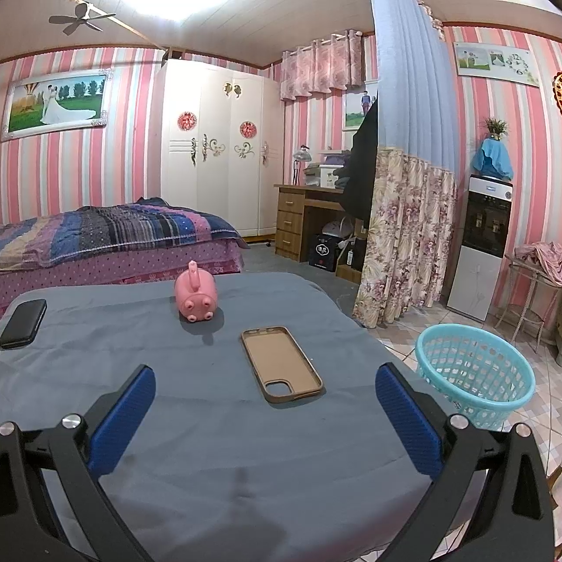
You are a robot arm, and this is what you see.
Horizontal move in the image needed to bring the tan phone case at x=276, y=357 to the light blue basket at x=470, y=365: right.
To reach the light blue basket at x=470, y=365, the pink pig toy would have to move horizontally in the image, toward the right.
